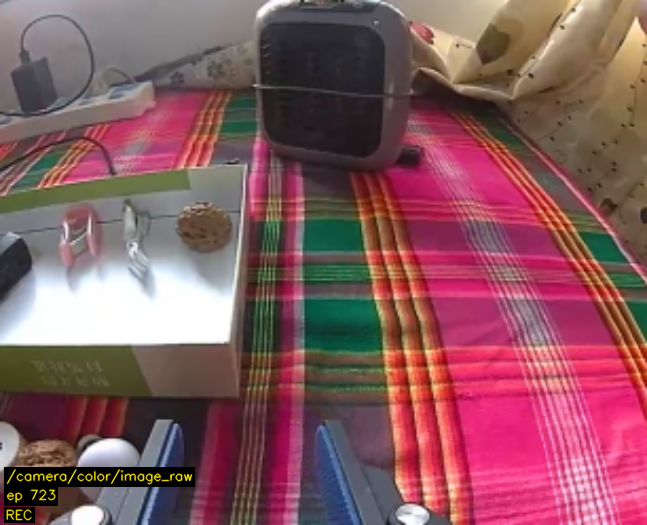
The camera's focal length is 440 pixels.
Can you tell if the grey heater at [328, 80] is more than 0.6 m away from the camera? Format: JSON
{"result": false}
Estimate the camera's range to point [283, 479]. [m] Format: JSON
{"result_m": 0.148}
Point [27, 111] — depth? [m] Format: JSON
{"result_m": 0.446}
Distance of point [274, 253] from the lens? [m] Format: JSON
{"result_m": 0.253}
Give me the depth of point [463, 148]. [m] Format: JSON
{"result_m": 0.396}
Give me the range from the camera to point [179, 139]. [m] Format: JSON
{"result_m": 0.393}
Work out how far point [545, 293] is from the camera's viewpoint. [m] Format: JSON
{"result_m": 0.238}
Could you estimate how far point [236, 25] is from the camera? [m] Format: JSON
{"result_m": 0.518}
